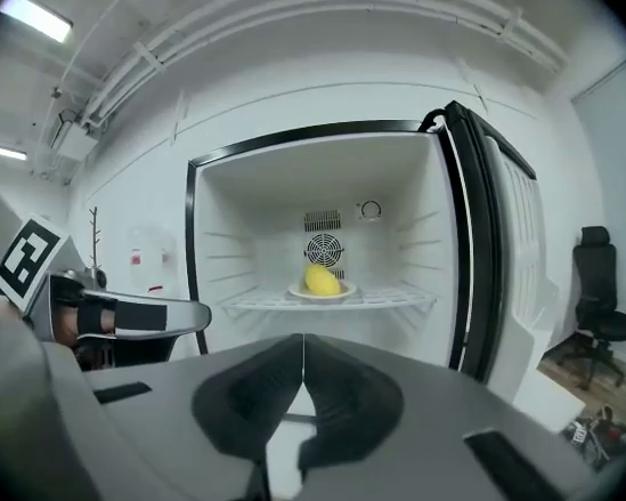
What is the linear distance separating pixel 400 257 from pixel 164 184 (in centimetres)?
159.0

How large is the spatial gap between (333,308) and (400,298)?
0.111m

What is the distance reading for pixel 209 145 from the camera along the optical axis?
976mm

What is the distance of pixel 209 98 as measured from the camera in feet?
3.229

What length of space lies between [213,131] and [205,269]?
1253mm

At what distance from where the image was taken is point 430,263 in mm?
242

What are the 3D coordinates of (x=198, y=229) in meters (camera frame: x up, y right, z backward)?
(0.032, -0.179, -0.240)

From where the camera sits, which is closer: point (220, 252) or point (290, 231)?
point (220, 252)

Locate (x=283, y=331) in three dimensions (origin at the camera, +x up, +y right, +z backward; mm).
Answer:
(-216, -77, -431)

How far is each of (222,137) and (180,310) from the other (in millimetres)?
1286

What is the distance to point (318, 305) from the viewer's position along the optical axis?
0.812 feet

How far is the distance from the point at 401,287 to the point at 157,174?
69.62 inches

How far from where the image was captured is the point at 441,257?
0.694 ft

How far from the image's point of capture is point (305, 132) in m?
0.212

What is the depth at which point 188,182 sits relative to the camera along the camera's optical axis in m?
0.239

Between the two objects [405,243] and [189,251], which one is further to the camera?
[405,243]

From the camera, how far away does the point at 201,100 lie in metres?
0.995

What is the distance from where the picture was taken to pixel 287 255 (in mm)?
430

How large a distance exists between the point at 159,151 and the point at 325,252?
173.5 cm

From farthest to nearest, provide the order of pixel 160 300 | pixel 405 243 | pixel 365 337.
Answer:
pixel 365 337
pixel 405 243
pixel 160 300

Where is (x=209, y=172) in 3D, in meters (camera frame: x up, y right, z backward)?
(0.130, -0.172, -0.245)

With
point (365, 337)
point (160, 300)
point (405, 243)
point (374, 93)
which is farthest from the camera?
point (374, 93)

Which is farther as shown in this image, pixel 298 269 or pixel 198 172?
pixel 298 269
